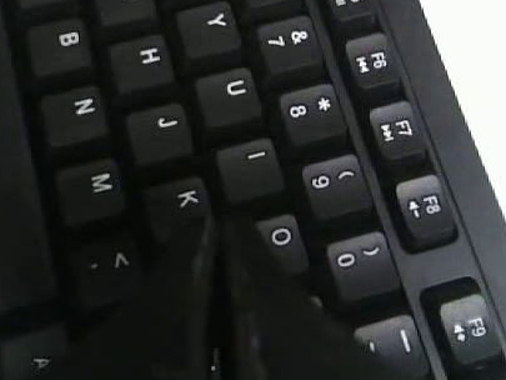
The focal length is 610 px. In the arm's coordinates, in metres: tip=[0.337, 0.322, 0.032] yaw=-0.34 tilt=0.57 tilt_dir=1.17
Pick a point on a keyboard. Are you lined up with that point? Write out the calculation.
Keyboard: pixel (124, 10)
Where the gripper would land: (211, 287)
Offset right in the picture ≈ -0.022 m
Offset up in the picture ≈ 0.069 m
Picture right, in the arm's axes = (cos(yaw), sin(yaw)) = (cos(-0.34), sin(-0.34)) = (0.943, -0.333)
Picture up, in the arm's axes = (-sin(yaw), cos(yaw)) = (0.333, 0.943)
Move = offset right * picture right + offset up * picture up = -0.022 * (0.943, -0.333) + 0.069 * (0.333, 0.943) = (0.002, 0.072) m
Target = tip + move = (0.337, 0.322) + (0.002, 0.072) = (0.339, 0.394) m
Distance to move = sqrt(0.002^2 + 0.072^2) = 0.072 m
Lined up (within 0.02 m)? 0.072 >= 0.02, so no
